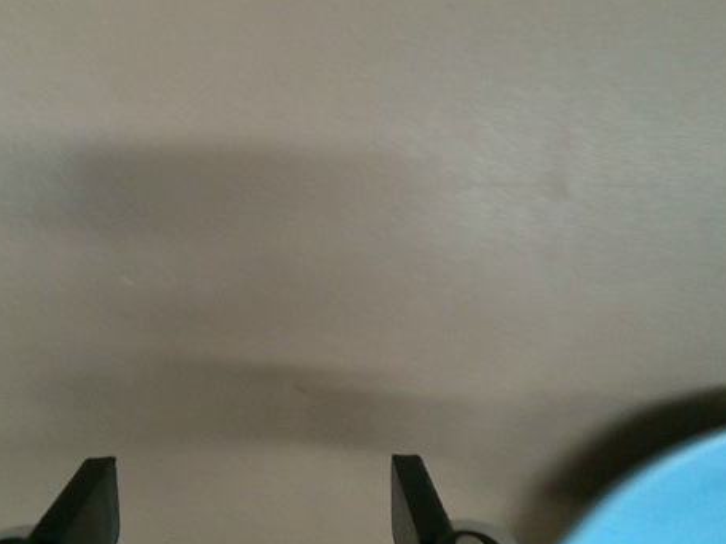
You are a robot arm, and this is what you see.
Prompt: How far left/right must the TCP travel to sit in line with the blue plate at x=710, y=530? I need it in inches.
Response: My estimate is 6.1 inches right.

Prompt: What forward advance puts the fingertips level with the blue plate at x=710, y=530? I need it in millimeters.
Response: Something like 39 millimeters.

